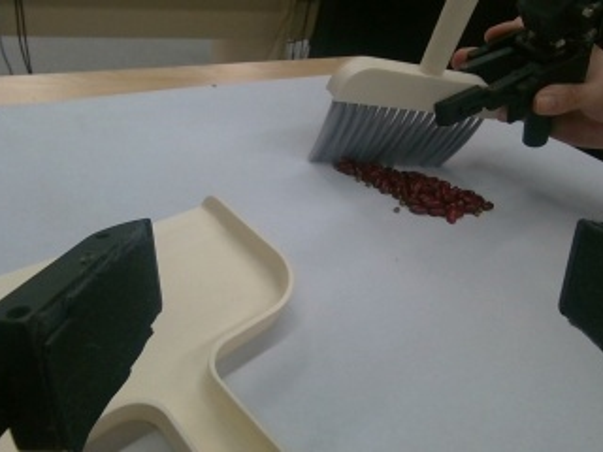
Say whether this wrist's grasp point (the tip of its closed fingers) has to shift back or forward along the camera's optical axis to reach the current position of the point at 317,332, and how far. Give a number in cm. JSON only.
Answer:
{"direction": "forward", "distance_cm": 11.1}

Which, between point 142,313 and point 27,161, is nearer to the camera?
point 142,313

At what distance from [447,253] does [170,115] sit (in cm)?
26.8

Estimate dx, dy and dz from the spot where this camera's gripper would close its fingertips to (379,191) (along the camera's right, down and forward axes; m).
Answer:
(0.053, -0.032, 0.238)

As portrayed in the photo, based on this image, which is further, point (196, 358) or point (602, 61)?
point (602, 61)

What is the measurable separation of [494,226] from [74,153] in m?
0.337

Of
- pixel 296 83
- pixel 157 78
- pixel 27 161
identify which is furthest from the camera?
pixel 296 83

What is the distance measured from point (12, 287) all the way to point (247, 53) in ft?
5.588

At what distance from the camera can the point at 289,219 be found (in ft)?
0.962

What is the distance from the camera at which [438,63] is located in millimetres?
312

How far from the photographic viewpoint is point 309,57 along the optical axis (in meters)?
1.655

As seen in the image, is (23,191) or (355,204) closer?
(23,191)

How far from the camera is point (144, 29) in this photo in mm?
1425

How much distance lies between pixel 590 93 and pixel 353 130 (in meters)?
0.196

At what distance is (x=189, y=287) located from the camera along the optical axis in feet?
0.739

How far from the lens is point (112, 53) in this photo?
1.414 m

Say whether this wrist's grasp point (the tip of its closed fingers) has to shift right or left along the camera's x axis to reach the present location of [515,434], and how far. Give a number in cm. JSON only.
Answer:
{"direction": "right", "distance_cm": 9.2}

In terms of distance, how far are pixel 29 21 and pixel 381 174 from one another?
1.352 meters

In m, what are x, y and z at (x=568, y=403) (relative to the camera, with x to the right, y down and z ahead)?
(0.147, 0.098, 0.218)

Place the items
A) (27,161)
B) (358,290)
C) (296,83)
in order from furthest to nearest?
(296,83), (27,161), (358,290)

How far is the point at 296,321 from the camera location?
0.225 m

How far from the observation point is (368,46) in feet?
4.500

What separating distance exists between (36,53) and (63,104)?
3.960ft

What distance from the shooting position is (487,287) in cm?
28.1

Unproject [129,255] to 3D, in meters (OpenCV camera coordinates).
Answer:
(-0.032, 0.005, 0.076)

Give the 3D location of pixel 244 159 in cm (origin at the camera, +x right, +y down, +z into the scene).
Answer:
(-4.7, -5.6, 34.3)

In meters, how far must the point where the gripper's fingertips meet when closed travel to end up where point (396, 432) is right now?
0.124
